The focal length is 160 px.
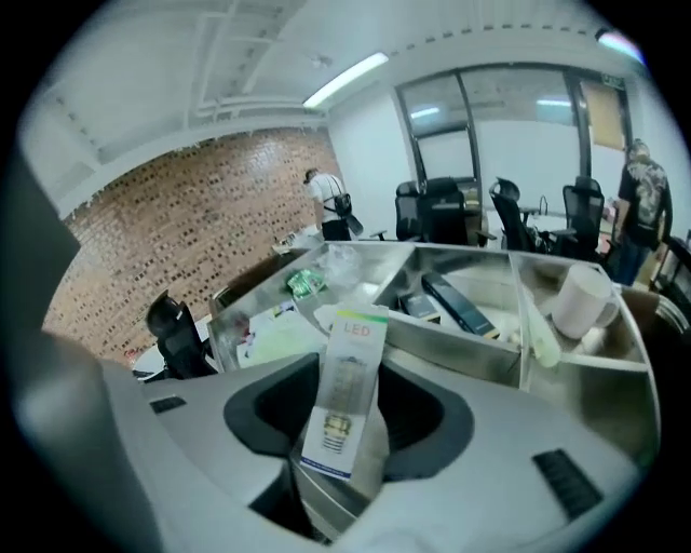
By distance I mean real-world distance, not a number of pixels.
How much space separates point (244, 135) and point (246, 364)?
2666mm

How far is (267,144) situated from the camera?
1.794 m

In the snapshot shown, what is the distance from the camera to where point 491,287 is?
27.1 cm

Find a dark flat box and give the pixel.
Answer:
(462,304)

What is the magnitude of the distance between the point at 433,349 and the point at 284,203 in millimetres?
2513

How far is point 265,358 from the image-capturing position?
22.8 centimetres

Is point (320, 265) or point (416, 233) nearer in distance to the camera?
point (320, 265)

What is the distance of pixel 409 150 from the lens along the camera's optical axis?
194.8 cm

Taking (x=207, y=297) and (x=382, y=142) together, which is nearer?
(x=207, y=297)

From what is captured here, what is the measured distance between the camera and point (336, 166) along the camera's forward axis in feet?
8.964

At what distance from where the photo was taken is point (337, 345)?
10.2cm

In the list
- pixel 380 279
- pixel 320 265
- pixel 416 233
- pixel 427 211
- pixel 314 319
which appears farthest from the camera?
pixel 416 233

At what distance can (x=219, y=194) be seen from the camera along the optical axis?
1550mm

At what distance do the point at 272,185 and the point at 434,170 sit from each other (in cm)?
239.8

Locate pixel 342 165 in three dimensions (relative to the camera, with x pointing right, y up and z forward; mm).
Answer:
(-75, 1962, 2655)

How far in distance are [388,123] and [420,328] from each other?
276.2 cm

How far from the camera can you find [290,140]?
2.018 metres

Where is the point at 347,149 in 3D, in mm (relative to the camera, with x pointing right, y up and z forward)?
(4, 2137, 2414)

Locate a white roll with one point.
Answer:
[583, 298]
